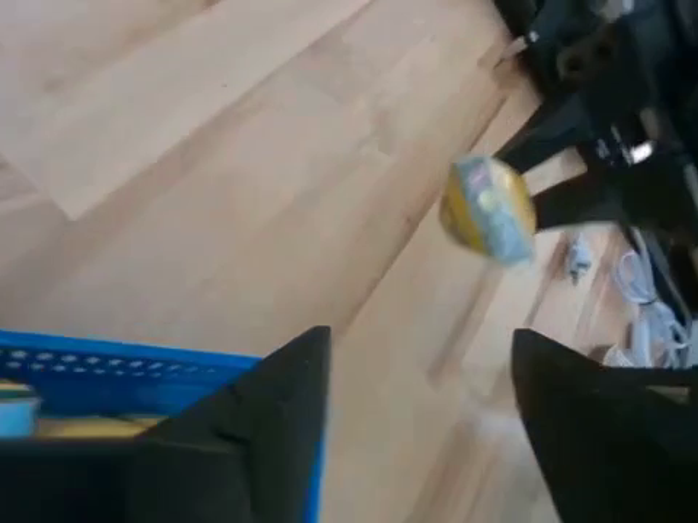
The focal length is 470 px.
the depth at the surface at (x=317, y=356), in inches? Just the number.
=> 3.5
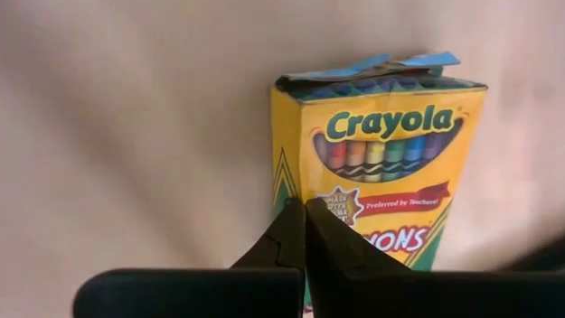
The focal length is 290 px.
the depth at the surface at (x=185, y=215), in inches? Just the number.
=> 4.5
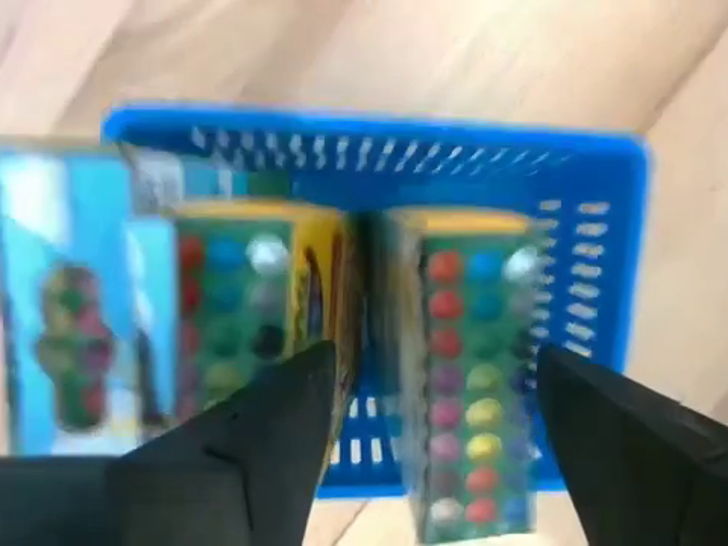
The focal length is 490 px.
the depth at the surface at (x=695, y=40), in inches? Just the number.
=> 7.4
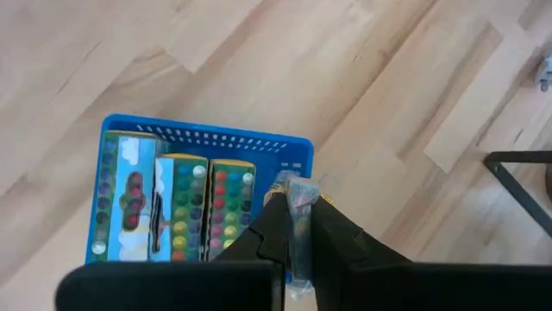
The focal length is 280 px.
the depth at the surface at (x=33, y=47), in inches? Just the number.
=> 9.1
